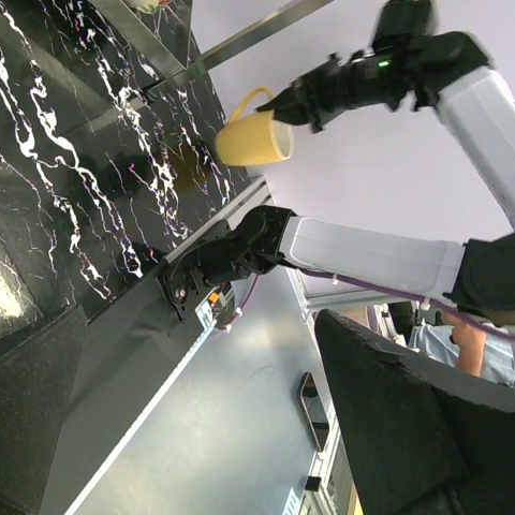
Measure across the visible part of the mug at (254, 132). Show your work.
True size ≈ 10.6 cm
Opposite edges: (217, 152), (276, 121)
Size in the image = √((276 − 217)² + (152 − 121)²) = 67 px
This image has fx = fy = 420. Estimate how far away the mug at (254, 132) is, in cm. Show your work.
Depth = focal length × true size ÷ size in the image = 420 × 10.6 ÷ 67 = 66.4 cm
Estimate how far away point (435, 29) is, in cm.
49.3
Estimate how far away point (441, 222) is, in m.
0.739
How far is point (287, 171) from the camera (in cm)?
82.1
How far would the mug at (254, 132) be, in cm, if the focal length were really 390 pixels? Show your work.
Depth = focal length × true size ÷ size in the image = 390 × 10.6 ÷ 67 = 61.7 cm
